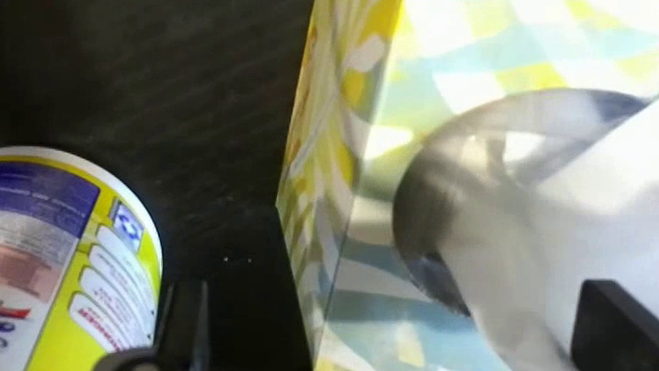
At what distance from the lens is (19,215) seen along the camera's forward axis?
21.7 cm

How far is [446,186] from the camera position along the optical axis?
0.180 meters

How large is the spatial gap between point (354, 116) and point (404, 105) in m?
0.021

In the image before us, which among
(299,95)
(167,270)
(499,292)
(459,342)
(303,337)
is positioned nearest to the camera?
(499,292)

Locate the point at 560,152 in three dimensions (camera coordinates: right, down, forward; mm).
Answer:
(57, -8, 176)

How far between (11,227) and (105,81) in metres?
0.095

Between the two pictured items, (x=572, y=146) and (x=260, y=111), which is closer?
(x=572, y=146)

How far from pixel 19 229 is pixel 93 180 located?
0.068 m

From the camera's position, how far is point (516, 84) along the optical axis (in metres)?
0.178

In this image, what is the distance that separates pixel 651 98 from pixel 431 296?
2.94 inches

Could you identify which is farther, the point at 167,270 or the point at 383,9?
the point at 167,270

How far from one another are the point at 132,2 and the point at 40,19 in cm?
3.7

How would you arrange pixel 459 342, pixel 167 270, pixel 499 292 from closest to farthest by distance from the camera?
pixel 499 292
pixel 459 342
pixel 167 270

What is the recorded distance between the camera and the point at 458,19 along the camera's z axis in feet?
0.556

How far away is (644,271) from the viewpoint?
159 mm

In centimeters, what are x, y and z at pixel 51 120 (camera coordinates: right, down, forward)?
(-11.8, -2.8, 28.4)

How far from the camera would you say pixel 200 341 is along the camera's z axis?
133 mm

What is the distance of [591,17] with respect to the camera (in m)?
0.175

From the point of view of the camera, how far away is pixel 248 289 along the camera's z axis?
12.88 inches

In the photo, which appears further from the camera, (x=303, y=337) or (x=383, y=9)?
(x=303, y=337)

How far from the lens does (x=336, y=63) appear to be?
0.738 feet

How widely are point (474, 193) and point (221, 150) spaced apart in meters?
0.151

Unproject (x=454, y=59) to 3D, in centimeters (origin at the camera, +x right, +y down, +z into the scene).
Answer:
(3.0, -3.0, 17.2)
